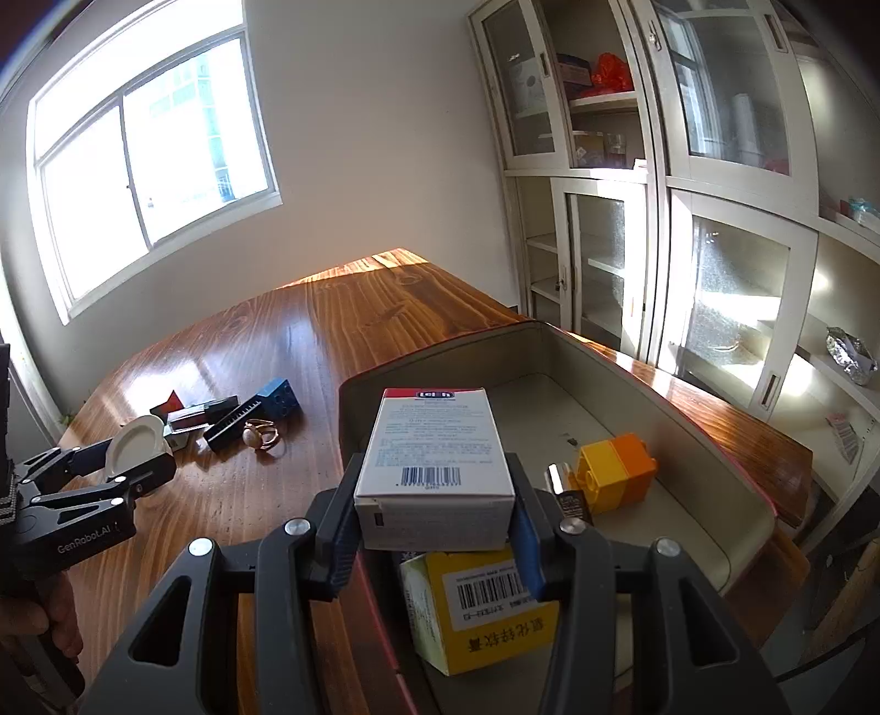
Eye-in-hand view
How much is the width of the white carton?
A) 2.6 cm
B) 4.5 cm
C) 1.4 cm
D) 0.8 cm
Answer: B
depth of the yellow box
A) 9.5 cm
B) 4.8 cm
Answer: A
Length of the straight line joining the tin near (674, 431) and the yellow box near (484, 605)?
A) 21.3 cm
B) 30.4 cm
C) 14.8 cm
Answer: C
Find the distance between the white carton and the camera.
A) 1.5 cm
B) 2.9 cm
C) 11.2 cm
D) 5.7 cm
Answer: C
